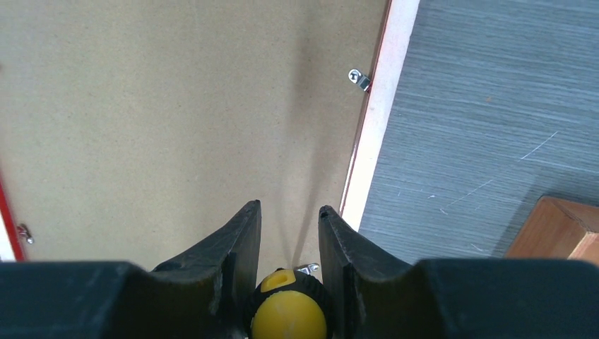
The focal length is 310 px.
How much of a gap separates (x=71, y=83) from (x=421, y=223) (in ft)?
0.981

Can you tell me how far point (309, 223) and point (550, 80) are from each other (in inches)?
7.89

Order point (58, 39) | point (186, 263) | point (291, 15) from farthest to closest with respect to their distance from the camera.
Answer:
point (58, 39) > point (291, 15) > point (186, 263)

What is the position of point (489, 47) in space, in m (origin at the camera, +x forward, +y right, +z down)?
(0.198, 0.127, -0.083)

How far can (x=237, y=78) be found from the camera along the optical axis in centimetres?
21.4

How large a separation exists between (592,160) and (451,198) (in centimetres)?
10.0

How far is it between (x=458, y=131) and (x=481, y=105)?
22mm

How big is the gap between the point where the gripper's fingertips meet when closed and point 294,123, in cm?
9.2

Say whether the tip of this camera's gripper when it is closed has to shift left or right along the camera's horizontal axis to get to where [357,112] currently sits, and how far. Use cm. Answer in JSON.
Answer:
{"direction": "right", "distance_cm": 4.7}

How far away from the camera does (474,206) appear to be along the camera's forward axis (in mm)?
246

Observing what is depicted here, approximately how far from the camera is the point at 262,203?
258mm

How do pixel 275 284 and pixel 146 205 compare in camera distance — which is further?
pixel 146 205

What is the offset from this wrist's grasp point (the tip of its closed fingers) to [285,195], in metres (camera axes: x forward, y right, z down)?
(0.103, -0.006, 0.000)

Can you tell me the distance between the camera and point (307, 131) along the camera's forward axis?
226mm

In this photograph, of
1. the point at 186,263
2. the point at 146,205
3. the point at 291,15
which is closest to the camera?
the point at 186,263

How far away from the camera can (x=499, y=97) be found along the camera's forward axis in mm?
211

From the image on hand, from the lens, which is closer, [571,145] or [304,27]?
[304,27]

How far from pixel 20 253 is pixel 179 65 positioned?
0.907ft

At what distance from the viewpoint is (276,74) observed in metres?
0.210

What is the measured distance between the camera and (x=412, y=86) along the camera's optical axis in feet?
0.700

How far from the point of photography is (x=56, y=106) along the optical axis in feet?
0.788

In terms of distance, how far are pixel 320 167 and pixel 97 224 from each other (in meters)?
0.222

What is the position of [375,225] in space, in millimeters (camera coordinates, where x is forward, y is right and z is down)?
(262, 68, 45)

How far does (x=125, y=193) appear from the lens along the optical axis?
0.884 feet

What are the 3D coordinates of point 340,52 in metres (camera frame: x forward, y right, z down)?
(0.201, 0.030, -0.080)

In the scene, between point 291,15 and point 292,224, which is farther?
point 292,224

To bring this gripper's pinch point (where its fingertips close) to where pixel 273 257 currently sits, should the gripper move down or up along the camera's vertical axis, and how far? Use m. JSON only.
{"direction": "down", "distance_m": 0.060}
